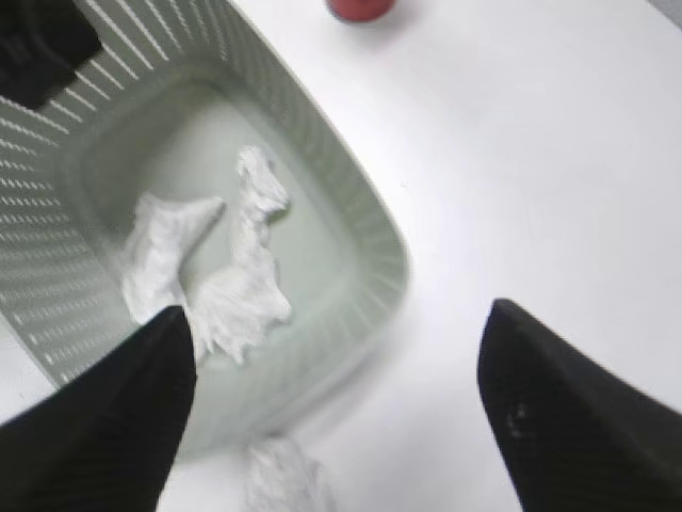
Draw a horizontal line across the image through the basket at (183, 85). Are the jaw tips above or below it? below
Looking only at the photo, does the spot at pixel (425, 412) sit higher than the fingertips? no
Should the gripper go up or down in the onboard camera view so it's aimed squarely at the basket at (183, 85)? up
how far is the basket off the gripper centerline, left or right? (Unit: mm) left by 103mm
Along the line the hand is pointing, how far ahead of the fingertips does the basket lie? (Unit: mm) 283mm
